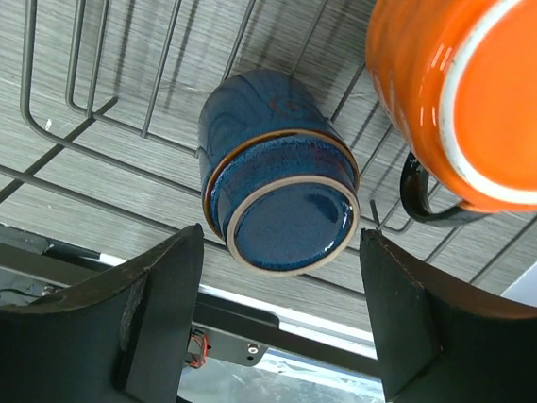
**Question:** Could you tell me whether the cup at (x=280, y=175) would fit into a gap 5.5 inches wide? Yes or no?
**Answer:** Yes.

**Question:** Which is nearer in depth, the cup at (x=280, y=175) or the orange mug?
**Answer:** The orange mug.

